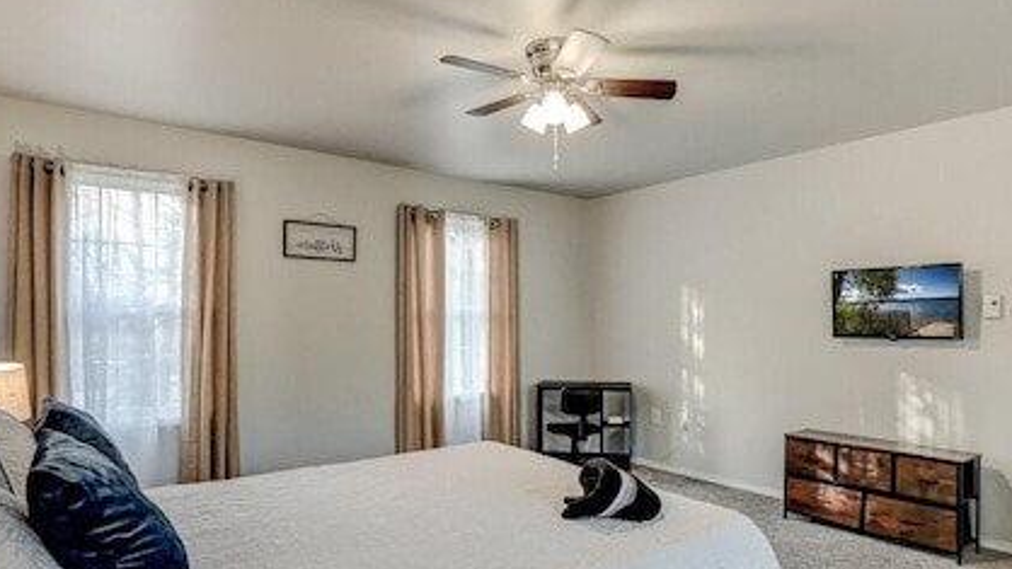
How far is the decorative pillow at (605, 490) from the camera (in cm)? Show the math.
Edges: (564, 499), (661, 503)
Real size ≈ 32.3 cm
Size in pixels = √((661 - 564)² + (503 - 499)²) = 97 px
Focal length ≈ 640 px
Depth = focal length × real size / size in pixels = 640 × 32.3 / 97 = 213.1 cm
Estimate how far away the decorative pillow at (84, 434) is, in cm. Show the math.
Edges: (36, 423), (136, 478)
Real size ≈ 34.6 cm
Size in pixels = √((136 - 36)² + (478 - 423)²) = 114 px
Depth = focal length × real size / size in pixels = 640 × 34.6 / 114 = 194.2 cm
